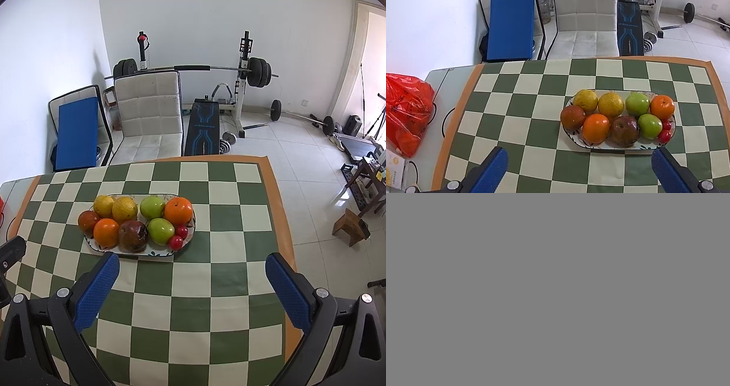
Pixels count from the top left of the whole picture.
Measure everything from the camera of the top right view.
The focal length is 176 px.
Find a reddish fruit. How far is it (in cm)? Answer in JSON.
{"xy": [573, 116], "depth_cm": 36.5}
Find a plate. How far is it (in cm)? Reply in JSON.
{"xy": [579, 142], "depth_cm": 37.5}
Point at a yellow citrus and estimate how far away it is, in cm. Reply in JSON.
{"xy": [610, 104], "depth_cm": 38.2}
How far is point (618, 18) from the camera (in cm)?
159.7
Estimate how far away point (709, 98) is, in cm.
43.6
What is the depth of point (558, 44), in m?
1.053
